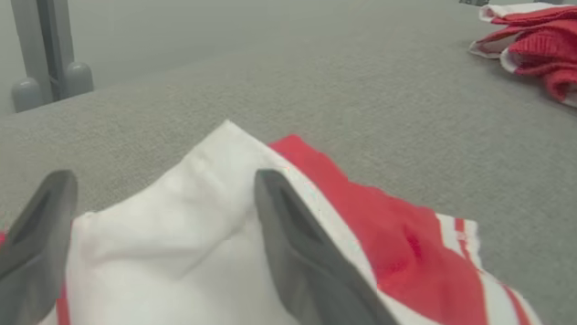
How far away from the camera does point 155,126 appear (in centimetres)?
27.5

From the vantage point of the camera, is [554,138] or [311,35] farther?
[311,35]

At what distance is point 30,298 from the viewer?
68mm

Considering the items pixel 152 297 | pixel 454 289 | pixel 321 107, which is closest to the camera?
pixel 152 297

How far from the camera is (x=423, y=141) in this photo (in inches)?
11.82

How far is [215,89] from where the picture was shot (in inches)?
12.81

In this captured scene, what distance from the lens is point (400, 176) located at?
0.879 feet

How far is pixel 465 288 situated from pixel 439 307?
0.033ft

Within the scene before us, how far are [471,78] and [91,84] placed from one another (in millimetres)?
462

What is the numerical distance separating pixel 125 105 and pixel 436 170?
0.642 feet

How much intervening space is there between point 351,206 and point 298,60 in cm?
26.1

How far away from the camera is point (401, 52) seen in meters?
0.41

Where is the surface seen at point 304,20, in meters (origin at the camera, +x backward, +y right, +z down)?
(-0.821, 0.026, -0.252)

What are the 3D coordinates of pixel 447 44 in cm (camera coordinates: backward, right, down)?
(-43.9, 13.7, -10.5)

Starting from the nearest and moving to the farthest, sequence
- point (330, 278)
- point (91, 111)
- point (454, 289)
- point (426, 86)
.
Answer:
point (330, 278)
point (454, 289)
point (91, 111)
point (426, 86)

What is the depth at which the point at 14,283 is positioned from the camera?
6.5 cm

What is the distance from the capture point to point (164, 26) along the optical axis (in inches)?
24.87

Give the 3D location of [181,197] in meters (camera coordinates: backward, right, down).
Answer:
(-0.112, -0.027, 0.009)

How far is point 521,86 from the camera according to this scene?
38.2 centimetres

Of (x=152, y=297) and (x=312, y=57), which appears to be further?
(x=312, y=57)

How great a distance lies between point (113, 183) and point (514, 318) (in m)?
0.18

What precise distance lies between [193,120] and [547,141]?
0.722 feet
